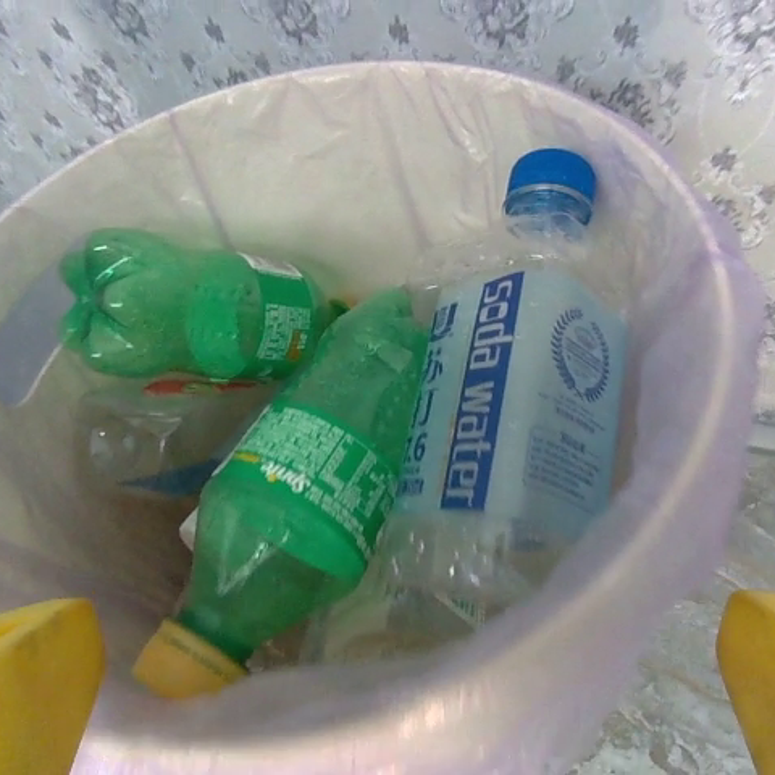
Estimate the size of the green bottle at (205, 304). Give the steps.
True span: about 12.9 cm
Opposite edges: (74, 302), (342, 307)
Span in pixels = sqrt((342 - 74)^2 + (307 - 302)^2) = 268 px
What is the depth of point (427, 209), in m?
0.296
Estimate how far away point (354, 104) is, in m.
0.264
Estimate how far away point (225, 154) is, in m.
0.269
